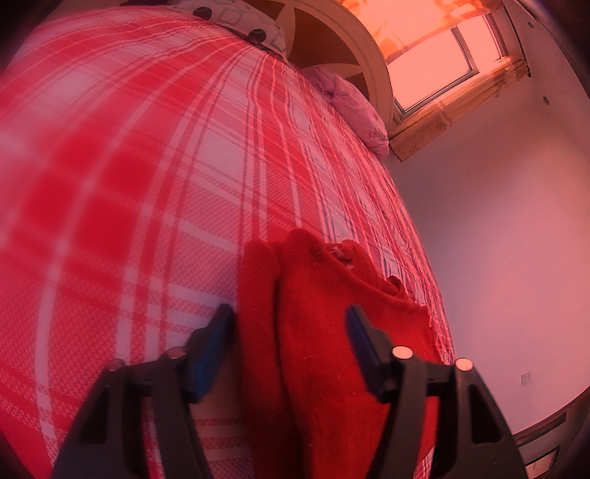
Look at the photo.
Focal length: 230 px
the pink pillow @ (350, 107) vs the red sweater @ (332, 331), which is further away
The pink pillow
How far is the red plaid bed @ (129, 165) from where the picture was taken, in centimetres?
10.8 centimeters
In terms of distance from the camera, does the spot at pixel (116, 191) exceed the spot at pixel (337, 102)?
Nope
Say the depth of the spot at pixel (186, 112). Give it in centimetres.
16.3 centimeters
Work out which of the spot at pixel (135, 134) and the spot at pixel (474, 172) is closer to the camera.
The spot at pixel (135, 134)
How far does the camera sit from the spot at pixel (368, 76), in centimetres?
109.3 centimeters
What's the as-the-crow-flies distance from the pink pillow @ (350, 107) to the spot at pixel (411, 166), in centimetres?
121.5 centimeters
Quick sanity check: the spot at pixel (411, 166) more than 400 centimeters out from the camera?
Nope
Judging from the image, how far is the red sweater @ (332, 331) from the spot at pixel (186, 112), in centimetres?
21.7 centimeters
